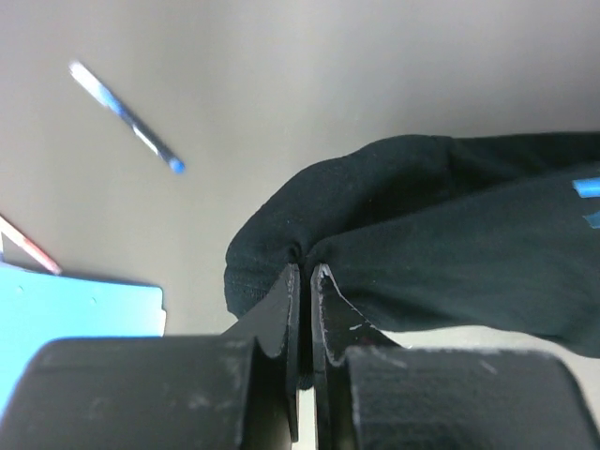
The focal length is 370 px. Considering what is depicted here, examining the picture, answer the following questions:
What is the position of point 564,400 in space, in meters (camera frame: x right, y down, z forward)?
(0.022, 0.015, 0.030)

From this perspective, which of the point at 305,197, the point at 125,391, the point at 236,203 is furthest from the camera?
the point at 236,203

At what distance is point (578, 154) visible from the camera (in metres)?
0.280

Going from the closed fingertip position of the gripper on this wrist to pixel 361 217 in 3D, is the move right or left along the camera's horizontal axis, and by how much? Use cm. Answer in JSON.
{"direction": "right", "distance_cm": 2.9}

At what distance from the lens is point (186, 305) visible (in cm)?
38.5

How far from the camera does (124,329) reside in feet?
1.290

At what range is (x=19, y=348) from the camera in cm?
40.6

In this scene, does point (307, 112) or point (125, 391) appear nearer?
point (125, 391)

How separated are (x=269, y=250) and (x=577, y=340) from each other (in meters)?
0.289

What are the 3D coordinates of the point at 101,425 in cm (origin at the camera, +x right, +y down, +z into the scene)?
(-1.7, 1.6, 3.0)

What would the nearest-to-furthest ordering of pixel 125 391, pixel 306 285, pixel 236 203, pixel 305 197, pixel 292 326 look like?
1. pixel 125 391
2. pixel 292 326
3. pixel 306 285
4. pixel 305 197
5. pixel 236 203

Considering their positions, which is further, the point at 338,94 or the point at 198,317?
the point at 198,317

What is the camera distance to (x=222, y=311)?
1.247 ft

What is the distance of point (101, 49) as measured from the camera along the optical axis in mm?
348

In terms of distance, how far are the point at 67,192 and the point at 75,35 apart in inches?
6.11

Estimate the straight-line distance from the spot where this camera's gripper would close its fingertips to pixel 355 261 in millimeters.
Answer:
45

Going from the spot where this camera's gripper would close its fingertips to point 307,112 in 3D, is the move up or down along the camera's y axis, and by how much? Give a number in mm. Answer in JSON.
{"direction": "up", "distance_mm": 122}

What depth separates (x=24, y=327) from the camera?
402mm

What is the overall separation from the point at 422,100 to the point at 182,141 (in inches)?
8.85

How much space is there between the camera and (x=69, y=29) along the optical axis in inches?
13.73

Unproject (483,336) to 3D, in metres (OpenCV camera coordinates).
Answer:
(0.158, 0.098, 0.322)

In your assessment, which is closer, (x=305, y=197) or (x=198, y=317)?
(x=305, y=197)

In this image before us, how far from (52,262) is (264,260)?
351mm

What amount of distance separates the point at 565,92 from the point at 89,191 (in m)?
0.452

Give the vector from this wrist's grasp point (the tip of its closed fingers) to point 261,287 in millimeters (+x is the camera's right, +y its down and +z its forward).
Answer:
(-20, 7, 9)

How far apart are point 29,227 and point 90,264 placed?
0.264 feet

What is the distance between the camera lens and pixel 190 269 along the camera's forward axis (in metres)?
0.377
